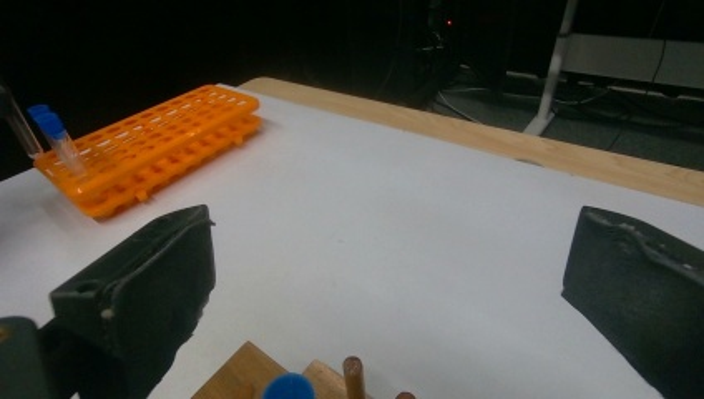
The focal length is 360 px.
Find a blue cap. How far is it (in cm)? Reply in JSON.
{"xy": [50, 123], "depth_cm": 32.1}
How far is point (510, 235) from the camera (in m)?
0.318
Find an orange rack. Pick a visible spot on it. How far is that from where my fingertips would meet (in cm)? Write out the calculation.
Where the fingertips would meet: pixel (379, 220), depth ≈ 11.2 cm
Orange rack: pixel (145, 150), depth ≈ 40.5 cm
Forward = object depth - fingertip depth = 40.5 - 11.2 = 29.3 cm
Right of the fingertips ≈ -24.2 cm
Down from the fingertips ≈ -6.1 cm
Distance = √(forward² + right² + down²) = √(29.3² + (-24.2)² + (-6.1)²) = 38.5 cm
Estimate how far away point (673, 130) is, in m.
1.517
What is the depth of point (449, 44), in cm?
194.2
